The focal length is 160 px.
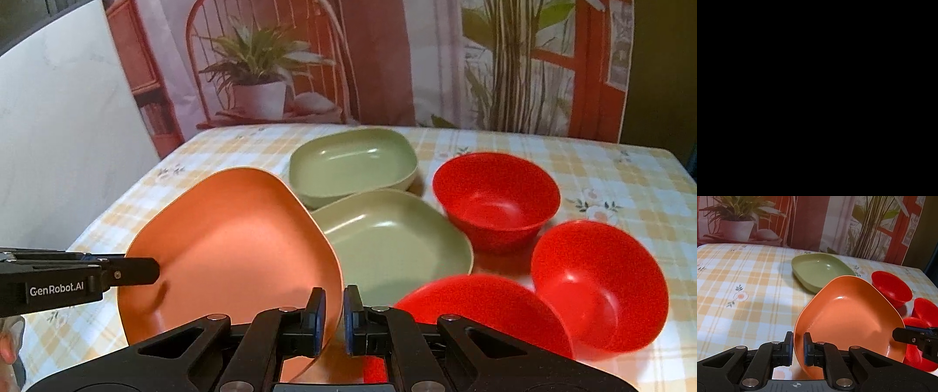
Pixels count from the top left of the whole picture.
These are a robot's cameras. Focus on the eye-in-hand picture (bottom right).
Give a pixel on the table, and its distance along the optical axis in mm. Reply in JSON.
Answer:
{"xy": [715, 292], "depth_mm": 298}

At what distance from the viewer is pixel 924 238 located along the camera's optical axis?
629mm

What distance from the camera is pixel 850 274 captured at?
413 mm

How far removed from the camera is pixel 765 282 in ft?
1.174

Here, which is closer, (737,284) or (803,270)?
(737,284)

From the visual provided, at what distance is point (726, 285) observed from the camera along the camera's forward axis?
1.056 ft

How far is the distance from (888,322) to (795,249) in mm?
406

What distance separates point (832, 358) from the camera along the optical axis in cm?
8.3

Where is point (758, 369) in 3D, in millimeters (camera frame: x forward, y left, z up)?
(66, 27, -36)

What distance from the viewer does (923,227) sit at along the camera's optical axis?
0.580 meters

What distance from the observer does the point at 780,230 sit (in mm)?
575

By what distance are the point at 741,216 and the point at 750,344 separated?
1.636ft

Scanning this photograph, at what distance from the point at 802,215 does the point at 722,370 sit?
0.582 m

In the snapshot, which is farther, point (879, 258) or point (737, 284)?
point (879, 258)

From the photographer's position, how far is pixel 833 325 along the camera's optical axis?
0.202m

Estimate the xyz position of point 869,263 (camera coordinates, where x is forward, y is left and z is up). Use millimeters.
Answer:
(557, -191, 109)

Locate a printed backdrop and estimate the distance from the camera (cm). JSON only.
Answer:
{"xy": [758, 196], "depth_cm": 46.5}

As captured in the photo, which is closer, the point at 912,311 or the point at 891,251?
the point at 912,311

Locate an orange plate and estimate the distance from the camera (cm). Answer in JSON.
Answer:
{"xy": [849, 315], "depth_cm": 21.7}

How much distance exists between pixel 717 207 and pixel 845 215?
498 millimetres
